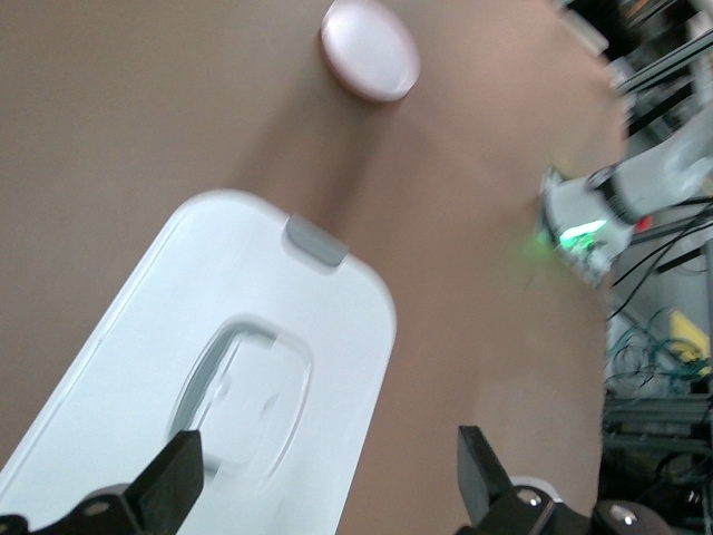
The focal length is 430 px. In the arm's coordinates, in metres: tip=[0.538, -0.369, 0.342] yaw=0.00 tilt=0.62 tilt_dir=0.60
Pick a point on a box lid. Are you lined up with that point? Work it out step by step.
Box lid: pixel (134, 324)
Going straight down, the gripper lands at: (214, 410)
Offset right in the picture ≈ -0.062 m
Offset up in the picture ≈ 0.064 m
Picture right, in the arm's axes = (cos(yaw), sin(yaw)) = (cos(0.00), sin(0.00)) = (1.000, 0.000)
Picture up, in the arm's axes = (-sin(yaw), cos(yaw)) = (0.000, 1.000)
Move = offset right * picture right + offset up * picture up = -0.062 * (1.000, 0.000) + 0.064 * (0.000, 1.000) = (-0.062, 0.064) m
New position = tip + move = (0.538, -0.369) + (-0.062, 0.064) = (0.476, -0.305) m
Length of the move = sqrt((-0.062)^2 + 0.064^2) = 0.089 m
Lined up (within 0.02 m)? 0.089 >= 0.02, so no
